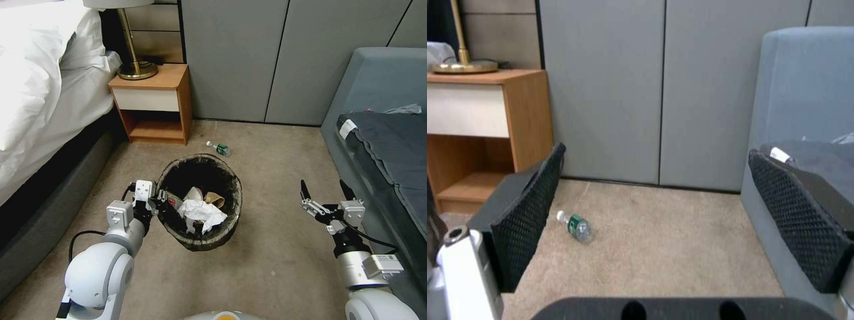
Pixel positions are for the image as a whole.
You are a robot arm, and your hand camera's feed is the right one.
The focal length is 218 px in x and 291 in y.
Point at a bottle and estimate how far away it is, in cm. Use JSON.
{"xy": [576, 226], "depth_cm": 75.1}
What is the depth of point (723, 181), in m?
1.03
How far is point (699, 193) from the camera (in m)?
1.04
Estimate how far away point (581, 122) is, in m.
1.04
